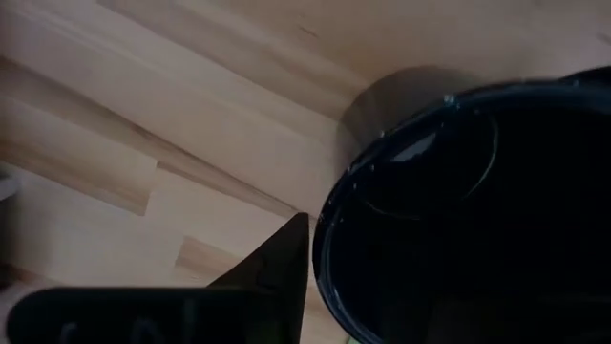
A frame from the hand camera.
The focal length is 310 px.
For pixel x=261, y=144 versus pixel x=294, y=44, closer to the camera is pixel x=294, y=44.
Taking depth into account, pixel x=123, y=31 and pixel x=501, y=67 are 19 centimetres apart.
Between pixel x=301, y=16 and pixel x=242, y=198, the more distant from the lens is pixel x=242, y=198.
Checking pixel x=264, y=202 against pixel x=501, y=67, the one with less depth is pixel x=501, y=67.
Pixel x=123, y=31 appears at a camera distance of 16 centimetres.
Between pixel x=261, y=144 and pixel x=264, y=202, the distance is 4 centimetres.
